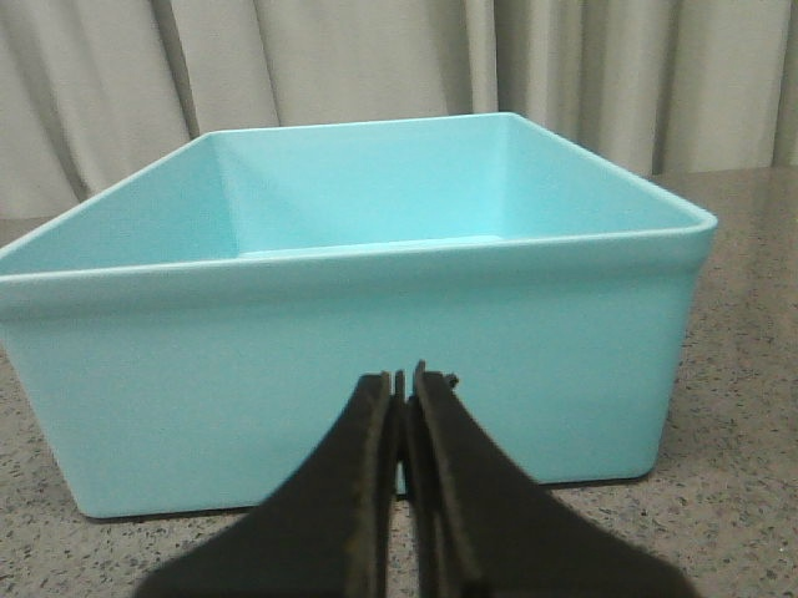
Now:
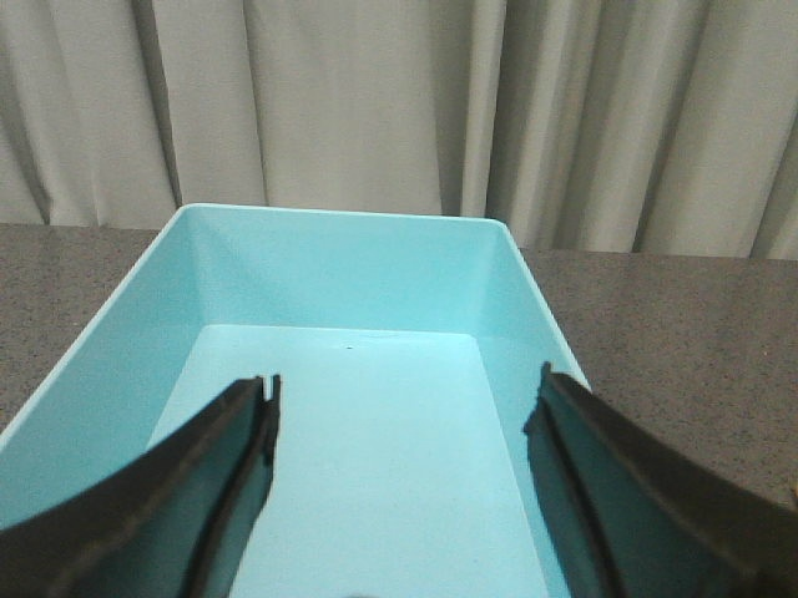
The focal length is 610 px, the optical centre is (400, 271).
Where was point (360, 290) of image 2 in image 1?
[383, 202]
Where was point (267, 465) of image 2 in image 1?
on the gripper
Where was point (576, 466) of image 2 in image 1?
on the gripper
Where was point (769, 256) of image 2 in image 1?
[792, 162]
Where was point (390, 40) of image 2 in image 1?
out of view
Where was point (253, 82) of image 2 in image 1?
[264, 50]
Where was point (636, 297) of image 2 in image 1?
hidden
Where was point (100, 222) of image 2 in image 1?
hidden
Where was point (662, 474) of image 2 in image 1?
on the gripper
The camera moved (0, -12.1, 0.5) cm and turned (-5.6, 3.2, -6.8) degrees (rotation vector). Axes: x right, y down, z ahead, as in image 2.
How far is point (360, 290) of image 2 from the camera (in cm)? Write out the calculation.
In image 1: (383, 202)
Lens distortion: small
Corrected for the turn = (383, 202) rotated by (5.6, -3.2, 6.8) degrees = (360, 137)
Disparity in y = 137 − 290 = -153 px
Pixels from centre = 137 − 271 = -134 px
Depth = (focal length × move down − pixels from centre × move ahead) ÷ disparity = (610 × (-12.1) − (-134) × 0.5) ÷ (-153) = (-7381 − (-67)) ÷ (-153) = -7314 ÷ (-153) = 47.8 cm
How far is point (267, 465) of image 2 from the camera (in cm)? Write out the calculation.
In image 1: it moves with the camera, so can't triangulate
Estimated depth ≈ 11.2 cm
